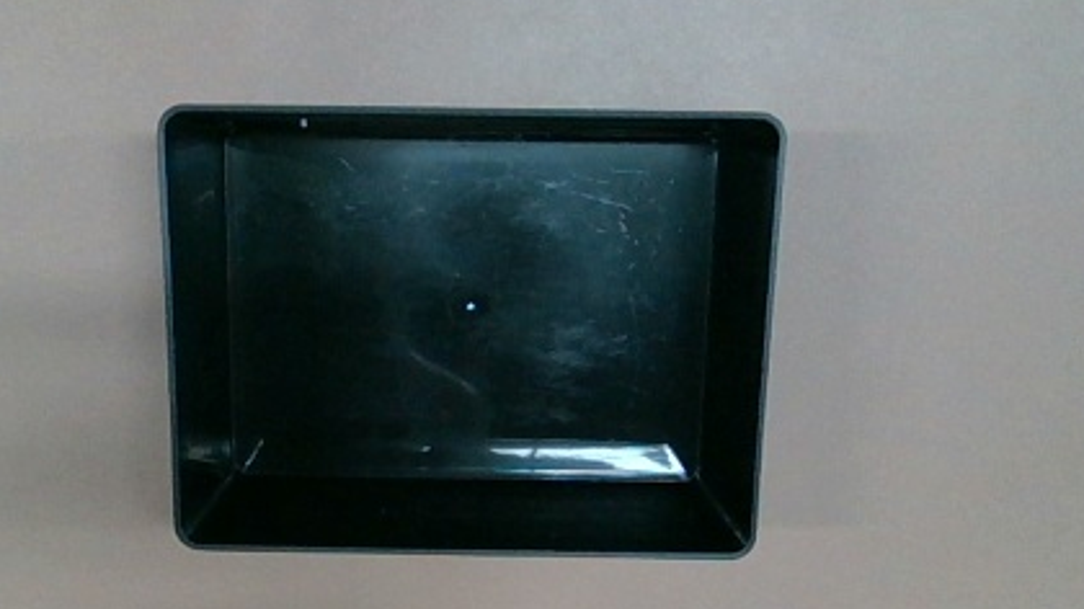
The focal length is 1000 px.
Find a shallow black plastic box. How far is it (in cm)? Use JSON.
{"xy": [465, 329], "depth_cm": 63.4}
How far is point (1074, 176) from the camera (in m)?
0.606
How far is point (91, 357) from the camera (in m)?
0.644
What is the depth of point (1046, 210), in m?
0.610
